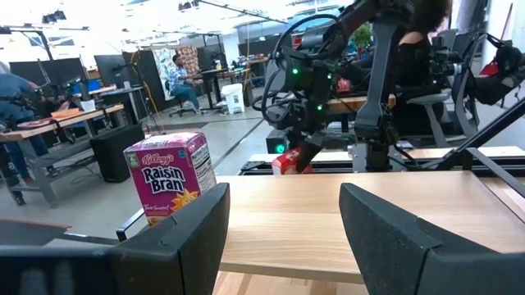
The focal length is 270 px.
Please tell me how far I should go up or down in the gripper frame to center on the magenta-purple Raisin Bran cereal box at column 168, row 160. Down by 4.2 cm
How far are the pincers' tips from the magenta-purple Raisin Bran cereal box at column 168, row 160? About 18.0 cm
